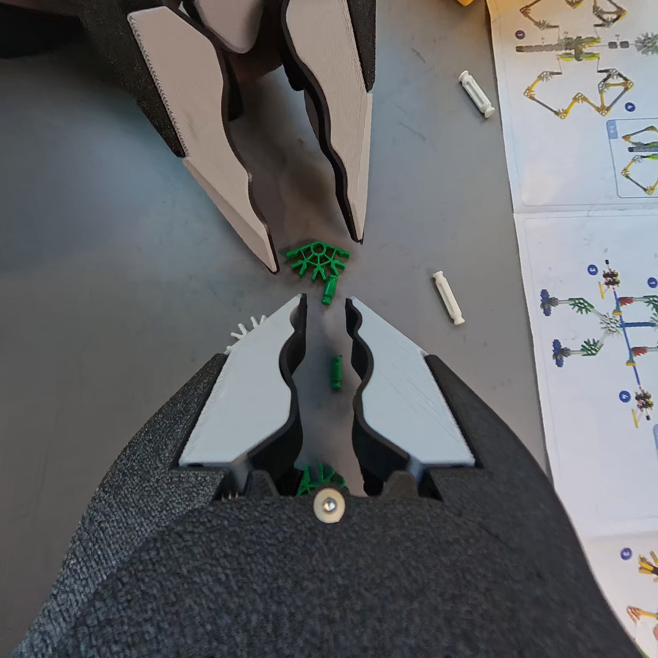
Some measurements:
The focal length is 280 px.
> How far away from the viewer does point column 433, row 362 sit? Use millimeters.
The depth is 93 mm.
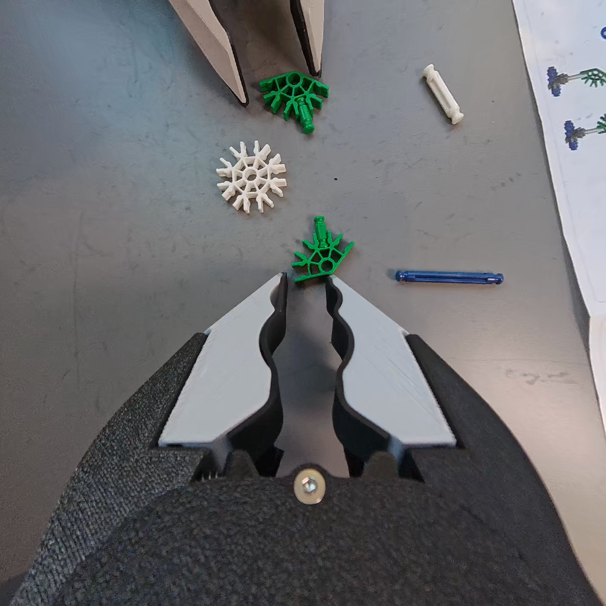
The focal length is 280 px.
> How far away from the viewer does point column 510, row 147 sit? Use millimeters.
The depth is 152 mm.
